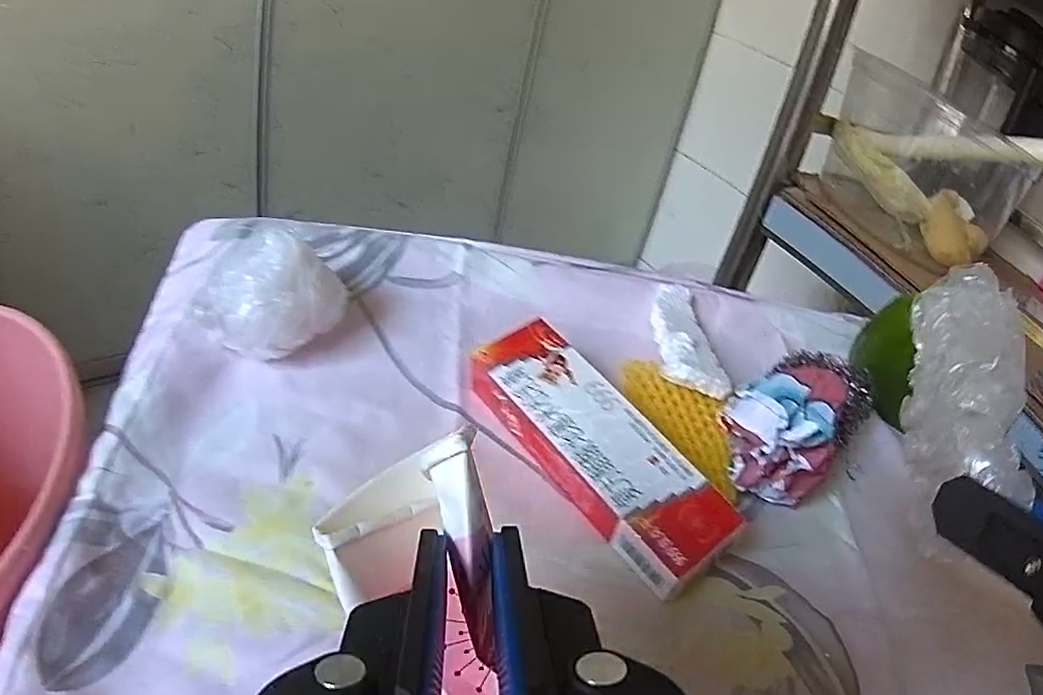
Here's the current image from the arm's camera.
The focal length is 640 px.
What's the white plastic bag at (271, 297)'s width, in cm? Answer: About 5.9 cm.
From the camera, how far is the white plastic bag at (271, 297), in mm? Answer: About 268 mm.
